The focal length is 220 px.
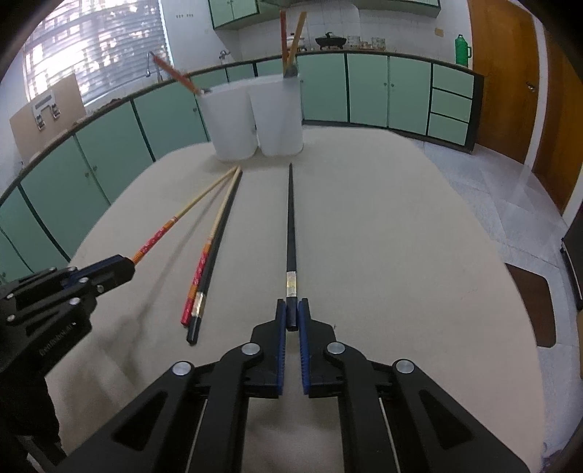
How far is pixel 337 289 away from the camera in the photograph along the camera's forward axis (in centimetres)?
15.5

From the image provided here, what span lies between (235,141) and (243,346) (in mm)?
310

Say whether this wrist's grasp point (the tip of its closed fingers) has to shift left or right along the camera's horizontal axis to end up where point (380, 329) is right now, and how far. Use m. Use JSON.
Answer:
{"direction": "right", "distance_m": 0.056}

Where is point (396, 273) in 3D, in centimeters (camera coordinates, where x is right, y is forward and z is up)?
(8.0, 15.6, -1.9)

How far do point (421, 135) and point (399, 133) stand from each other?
0.213 metres

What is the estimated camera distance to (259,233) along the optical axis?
0.206 meters

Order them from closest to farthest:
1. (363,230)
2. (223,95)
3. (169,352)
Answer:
(169,352), (363,230), (223,95)

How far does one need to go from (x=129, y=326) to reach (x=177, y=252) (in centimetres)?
8.8

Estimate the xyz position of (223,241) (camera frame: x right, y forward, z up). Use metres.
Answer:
(-0.064, 0.204, 0.006)

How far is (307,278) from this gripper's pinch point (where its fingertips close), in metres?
0.040

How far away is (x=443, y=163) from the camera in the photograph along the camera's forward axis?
1266 mm

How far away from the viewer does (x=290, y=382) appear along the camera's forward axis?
4.51 inches

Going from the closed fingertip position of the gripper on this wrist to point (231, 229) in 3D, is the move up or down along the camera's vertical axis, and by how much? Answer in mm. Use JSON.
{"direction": "up", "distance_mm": 54}

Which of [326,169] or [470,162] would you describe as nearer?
[326,169]

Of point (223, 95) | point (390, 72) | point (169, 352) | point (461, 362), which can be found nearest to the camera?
point (461, 362)

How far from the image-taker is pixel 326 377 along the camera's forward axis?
2.61 inches

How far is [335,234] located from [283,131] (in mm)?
190

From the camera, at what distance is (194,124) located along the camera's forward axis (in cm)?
139.7

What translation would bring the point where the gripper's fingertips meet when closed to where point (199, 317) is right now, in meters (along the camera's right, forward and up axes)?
(-0.069, 0.019, -0.015)

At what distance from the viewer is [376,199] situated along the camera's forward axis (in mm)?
219

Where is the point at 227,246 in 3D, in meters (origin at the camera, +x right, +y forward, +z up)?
(-0.058, 0.199, 0.001)

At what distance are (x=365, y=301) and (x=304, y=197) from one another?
0.135 m

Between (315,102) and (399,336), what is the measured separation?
2216 millimetres

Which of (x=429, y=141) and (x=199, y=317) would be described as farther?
(x=429, y=141)

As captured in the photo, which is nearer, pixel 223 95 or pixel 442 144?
pixel 223 95

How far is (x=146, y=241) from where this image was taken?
0.225 m

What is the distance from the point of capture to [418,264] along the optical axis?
0.158m
